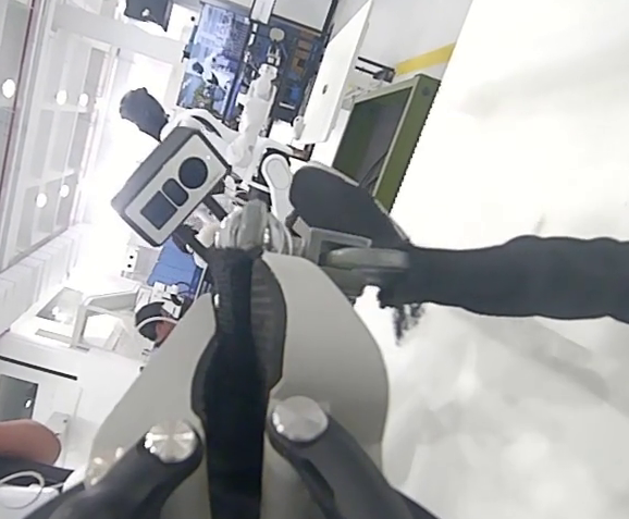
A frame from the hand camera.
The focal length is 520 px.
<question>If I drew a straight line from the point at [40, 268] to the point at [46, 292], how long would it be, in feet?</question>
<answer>The actual distance between the point at [40, 268] and the point at [46, 292] is close to 0.9 ft.</answer>
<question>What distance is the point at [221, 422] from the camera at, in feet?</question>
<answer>The point at [221, 422] appears at a camera distance of 0.4 ft.</answer>
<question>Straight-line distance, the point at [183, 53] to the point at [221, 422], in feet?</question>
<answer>Taking depth into account, the point at [183, 53] and the point at [221, 422] are 20.1 ft apart.</answer>
